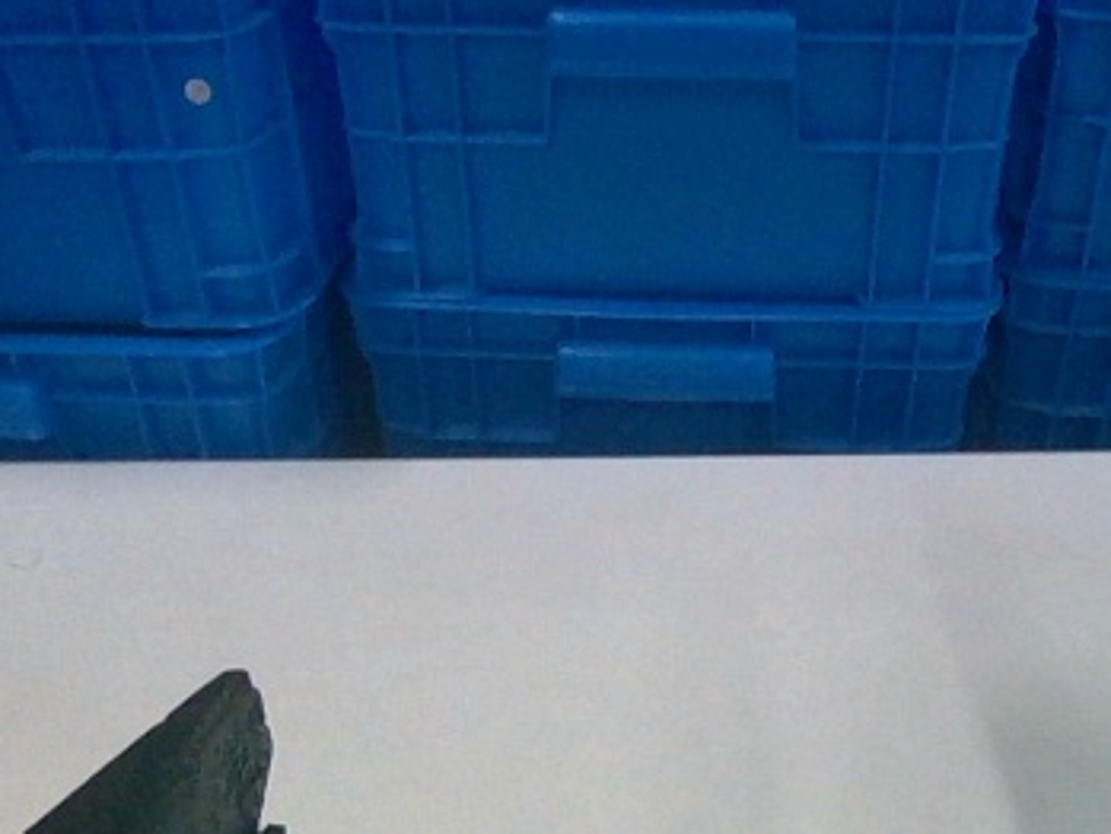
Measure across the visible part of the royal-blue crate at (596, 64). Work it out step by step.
Physical size ≈ 29.0 cm
Opposite edges: (338, 63), (1012, 68)
Size in the image = √((1012 - 338)² + (68 - 63)²) = 674 px
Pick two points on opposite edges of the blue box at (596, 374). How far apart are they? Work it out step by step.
Physical size ≈ 29.1 cm
Opposite edges: (372, 370), (967, 382)
Size in the image = √((967 - 372)² + (382 - 370)²) = 595 px
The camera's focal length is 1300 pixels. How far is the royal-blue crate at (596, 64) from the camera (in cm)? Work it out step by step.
Distance from the camera = focal length · physical size / size in the image = 1300 · 29.0 / 674 = 55.9 cm
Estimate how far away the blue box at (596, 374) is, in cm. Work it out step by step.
Distance from the camera = focal length · physical size / size in the image = 1300 · 29.1 / 595 = 63.6 cm
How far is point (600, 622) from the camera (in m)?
0.495
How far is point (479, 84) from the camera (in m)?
0.558
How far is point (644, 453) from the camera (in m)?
0.652
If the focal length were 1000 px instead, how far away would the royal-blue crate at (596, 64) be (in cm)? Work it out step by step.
Distance from the camera = focal length · physical size / size in the image = 1000 · 29.0 / 674 = 43.0 cm
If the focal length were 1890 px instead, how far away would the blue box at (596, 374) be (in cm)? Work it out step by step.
Distance from the camera = focal length · physical size / size in the image = 1890 · 29.1 / 595 = 92.4 cm
